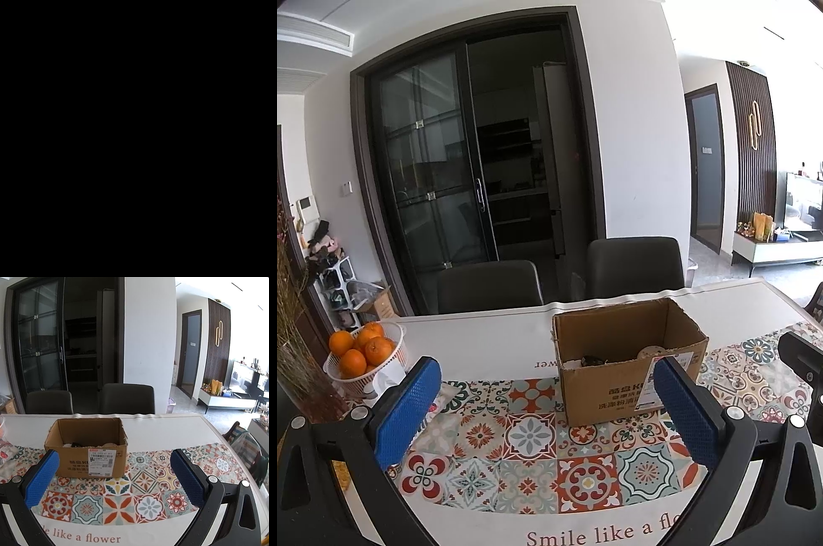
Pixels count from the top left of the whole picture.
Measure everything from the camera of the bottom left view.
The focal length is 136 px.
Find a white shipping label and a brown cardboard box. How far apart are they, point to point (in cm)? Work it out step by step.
White shipping label: pixel (101, 462), depth ≈ 37.6 cm
Brown cardboard box: pixel (86, 458), depth ≈ 36.5 cm
Difference in the image plane ≈ 4.5 cm
Depth difference = 37.6 − 36.5 = 1.1 cm
Distance = √(difference in the image plane² + depth difference²) = √(4.5² + 1.1²) = 4.6 cm
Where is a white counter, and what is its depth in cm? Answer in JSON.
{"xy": [167, 427], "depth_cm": 68.4}
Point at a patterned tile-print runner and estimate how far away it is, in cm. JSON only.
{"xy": [148, 482], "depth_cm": 40.8}
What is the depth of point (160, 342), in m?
1.344
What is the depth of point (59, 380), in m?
1.660
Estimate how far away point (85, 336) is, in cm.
311.8
